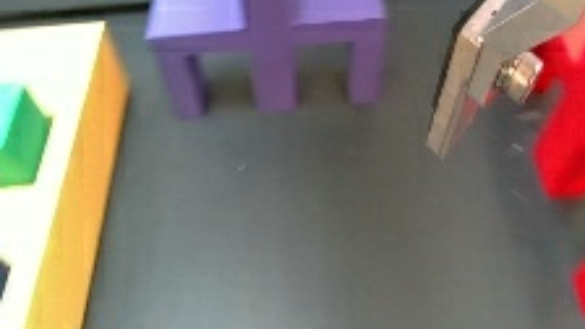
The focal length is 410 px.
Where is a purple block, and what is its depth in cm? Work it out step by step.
Location: (270, 22)
Edges: (146, 31), (386, 12)
Apparent size = sqrt((386 - 146)**2 + (31 - 12)**2) = 241 px
Real size ~ 15.8 cm
Distance from the camera = focal length * real size / apparent size = 410 * 15.8 / 241 = 26.9 cm
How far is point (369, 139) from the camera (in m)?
0.307
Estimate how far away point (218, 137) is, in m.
0.309
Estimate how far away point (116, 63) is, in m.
0.305
